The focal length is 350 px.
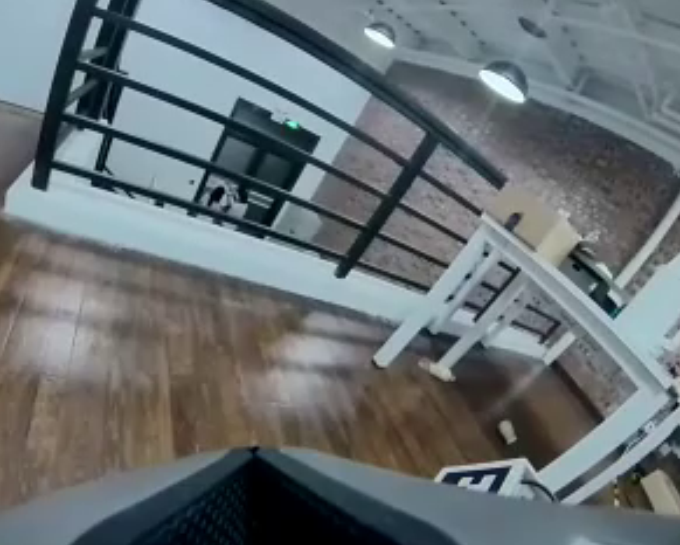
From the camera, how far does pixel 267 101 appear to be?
6.28 metres

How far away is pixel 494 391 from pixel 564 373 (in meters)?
1.94

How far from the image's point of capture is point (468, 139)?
16.916 feet

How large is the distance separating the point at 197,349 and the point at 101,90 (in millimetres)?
1692

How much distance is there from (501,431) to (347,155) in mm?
6505

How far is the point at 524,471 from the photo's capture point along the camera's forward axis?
200 millimetres

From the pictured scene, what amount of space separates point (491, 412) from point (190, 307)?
1697mm

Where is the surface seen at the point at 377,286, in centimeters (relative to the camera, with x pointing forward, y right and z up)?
(198.3, 20.7, -7.6)

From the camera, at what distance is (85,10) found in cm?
73.4

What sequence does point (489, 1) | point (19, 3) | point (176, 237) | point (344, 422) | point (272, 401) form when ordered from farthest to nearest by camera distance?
point (489, 1)
point (19, 3)
point (176, 237)
point (344, 422)
point (272, 401)

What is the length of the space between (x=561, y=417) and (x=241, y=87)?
20.831 feet

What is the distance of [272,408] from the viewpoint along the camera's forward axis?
3.312ft

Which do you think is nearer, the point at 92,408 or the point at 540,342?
the point at 92,408

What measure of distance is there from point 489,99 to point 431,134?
4.37 metres

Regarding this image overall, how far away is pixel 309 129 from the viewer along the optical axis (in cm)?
703.4

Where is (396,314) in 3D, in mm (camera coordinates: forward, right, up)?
(2131, 335, -247)

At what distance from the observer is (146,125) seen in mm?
4815

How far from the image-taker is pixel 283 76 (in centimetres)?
565.5

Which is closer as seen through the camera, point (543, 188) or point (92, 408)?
point (92, 408)

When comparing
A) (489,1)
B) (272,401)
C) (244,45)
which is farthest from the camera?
(244,45)

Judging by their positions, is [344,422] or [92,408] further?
[344,422]

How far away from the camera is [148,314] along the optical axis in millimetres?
986

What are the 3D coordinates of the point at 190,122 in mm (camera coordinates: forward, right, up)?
(5275, -2398, 2557)
